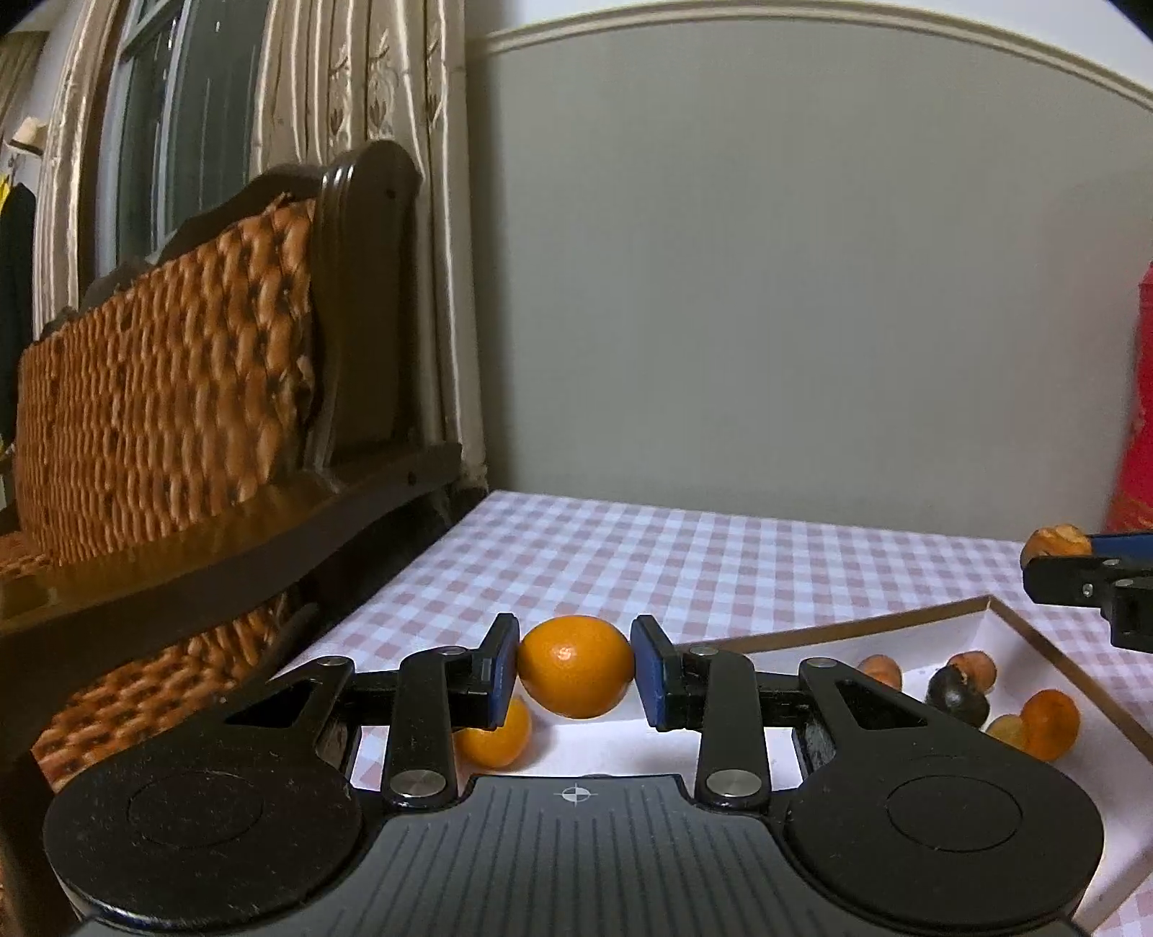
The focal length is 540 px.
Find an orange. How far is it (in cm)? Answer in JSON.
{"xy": [574, 662], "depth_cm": 13.3}
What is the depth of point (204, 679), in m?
0.494
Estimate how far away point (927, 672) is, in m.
0.269
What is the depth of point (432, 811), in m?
0.057
